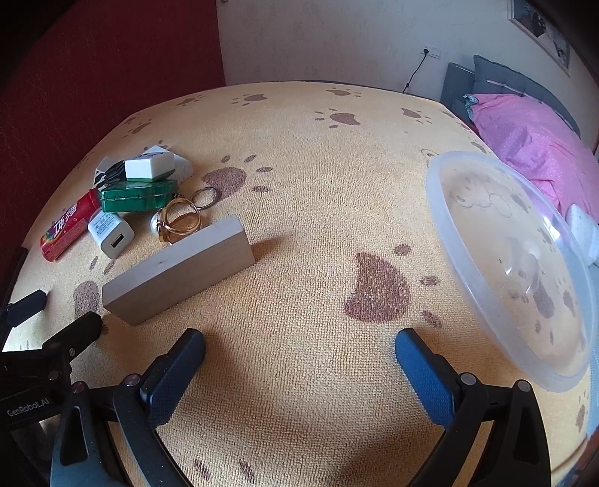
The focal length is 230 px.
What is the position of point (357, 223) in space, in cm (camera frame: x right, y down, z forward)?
(3.8, -2.8, 15.1)

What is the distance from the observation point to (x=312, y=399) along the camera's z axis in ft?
0.31

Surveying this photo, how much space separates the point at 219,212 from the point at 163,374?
120 mm

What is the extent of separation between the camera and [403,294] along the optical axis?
123 mm

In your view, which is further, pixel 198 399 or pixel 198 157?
pixel 198 157

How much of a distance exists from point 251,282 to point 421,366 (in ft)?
0.32

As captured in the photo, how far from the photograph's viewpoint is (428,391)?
0.07 metres

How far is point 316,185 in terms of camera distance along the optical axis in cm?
17.2

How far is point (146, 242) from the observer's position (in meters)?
0.14

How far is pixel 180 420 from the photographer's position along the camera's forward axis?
0.278 ft

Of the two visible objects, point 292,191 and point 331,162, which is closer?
point 292,191

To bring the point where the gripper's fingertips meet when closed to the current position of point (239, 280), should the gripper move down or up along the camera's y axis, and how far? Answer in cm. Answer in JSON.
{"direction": "up", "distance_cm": 2.7}

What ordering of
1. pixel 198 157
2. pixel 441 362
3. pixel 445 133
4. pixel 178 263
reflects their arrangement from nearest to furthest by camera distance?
pixel 441 362 < pixel 178 263 < pixel 198 157 < pixel 445 133

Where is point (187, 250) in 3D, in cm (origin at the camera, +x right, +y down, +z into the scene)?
(-5.6, -0.7, 10.5)

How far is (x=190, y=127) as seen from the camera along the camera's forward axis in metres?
0.25

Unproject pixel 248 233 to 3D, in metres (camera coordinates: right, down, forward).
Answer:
(-0.034, -0.020, 0.146)

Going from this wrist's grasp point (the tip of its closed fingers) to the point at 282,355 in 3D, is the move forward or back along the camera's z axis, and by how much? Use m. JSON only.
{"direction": "back", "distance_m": 0.023}

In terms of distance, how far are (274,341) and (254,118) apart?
267mm

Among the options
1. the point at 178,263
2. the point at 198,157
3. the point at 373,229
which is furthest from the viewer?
the point at 198,157

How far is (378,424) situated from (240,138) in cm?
27.1

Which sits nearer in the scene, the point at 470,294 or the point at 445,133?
the point at 470,294

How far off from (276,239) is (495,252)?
17.5 centimetres

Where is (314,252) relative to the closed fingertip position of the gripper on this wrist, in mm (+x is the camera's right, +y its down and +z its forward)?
(7, -44, 9)

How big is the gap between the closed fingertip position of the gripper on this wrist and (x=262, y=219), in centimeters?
7.6

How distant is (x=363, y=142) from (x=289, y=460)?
10.56 inches

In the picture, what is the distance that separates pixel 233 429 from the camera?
0.280 feet

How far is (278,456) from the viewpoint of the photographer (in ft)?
0.26
